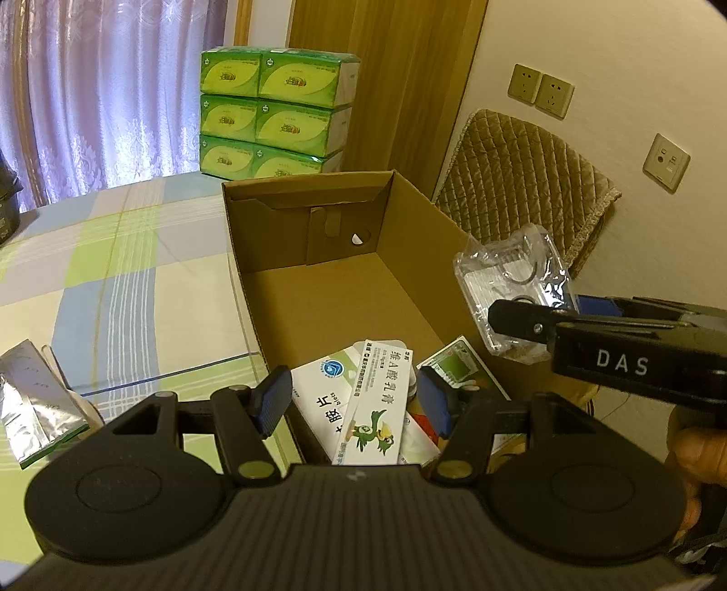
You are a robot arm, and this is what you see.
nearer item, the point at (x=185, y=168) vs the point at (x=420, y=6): the point at (x=420, y=6)
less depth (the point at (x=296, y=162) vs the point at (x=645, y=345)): the point at (x=645, y=345)
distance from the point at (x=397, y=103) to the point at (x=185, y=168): 106.1 cm
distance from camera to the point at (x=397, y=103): 72.5 cm
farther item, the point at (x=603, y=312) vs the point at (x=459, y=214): the point at (x=459, y=214)
